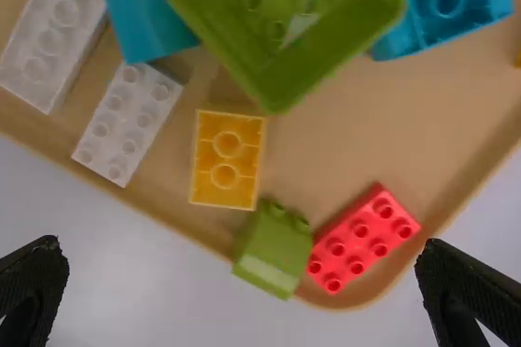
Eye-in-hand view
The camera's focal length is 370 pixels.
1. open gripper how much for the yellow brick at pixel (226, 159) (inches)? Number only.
1.3
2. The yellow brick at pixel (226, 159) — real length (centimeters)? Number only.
4.7
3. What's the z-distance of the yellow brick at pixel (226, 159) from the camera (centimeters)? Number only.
17.6
